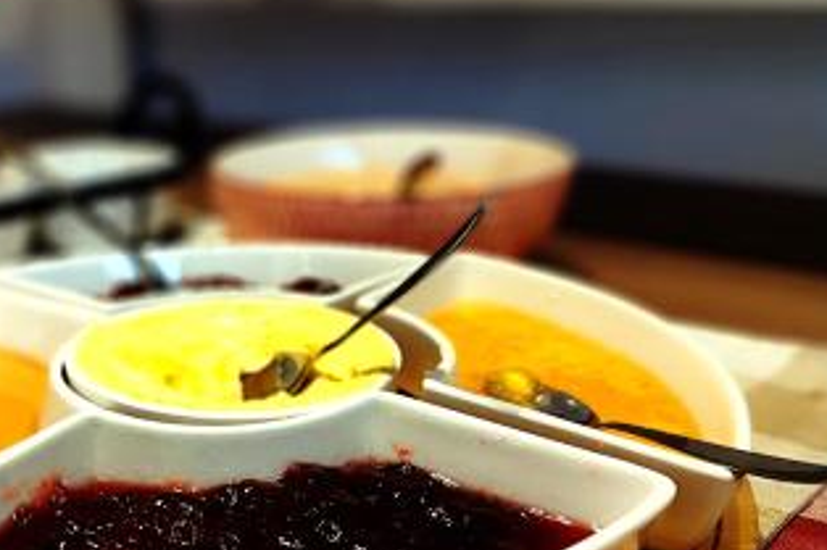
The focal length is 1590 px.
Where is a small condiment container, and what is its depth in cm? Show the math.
Pixel: (219, 353)
Edge pixels: (61, 367), (401, 353)
Size in the image = √((401 − 61)² + (367 − 353)²) = 340 px
True size ≈ 12.4 cm
Distance = focal length × true size ÷ size in the image = 1590 × 12.4 ÷ 340 = 58.0 cm
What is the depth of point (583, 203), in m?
0.99
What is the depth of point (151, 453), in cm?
52.2
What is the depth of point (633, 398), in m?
0.58
